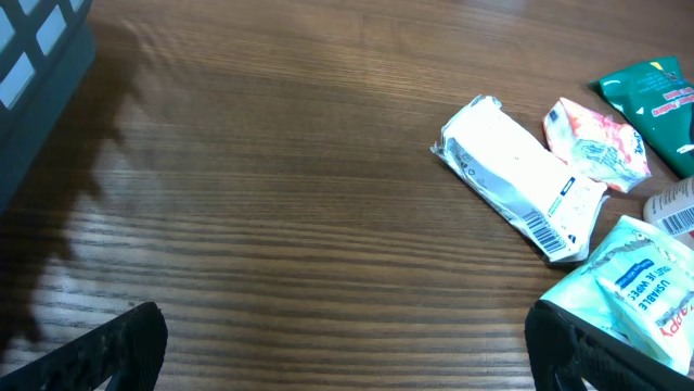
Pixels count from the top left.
Query: From which side should air be blown at the printed barcode near <548, 238> to move it away from the photo's middle, right or left?
Result: left
Query: Which of the printed barcode near <548, 238> or the teal packet near <646, 90> would a ball rolled straight from the camera at constant speed take longer to hit, if aimed at each in turn?
Result: the teal packet
